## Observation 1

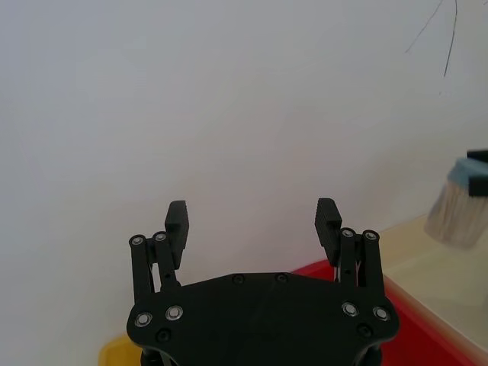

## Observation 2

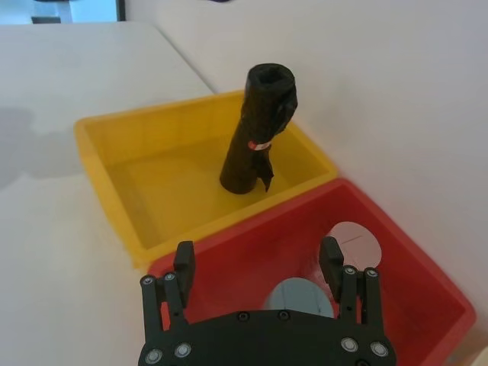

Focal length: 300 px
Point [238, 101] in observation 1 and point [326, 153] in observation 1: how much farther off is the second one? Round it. It's 3 inches farther away.
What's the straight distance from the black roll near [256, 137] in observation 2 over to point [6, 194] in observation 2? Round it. Roughly 11 inches in a straight line.
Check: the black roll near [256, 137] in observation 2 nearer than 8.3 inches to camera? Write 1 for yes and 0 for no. 0
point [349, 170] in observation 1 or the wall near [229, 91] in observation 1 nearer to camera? The wall near [229, 91] in observation 1 sits closer.
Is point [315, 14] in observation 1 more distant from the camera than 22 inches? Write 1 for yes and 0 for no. 0
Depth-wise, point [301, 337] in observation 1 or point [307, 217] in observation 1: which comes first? Should be point [301, 337] in observation 1.
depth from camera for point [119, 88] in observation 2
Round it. Depth: 18 inches.
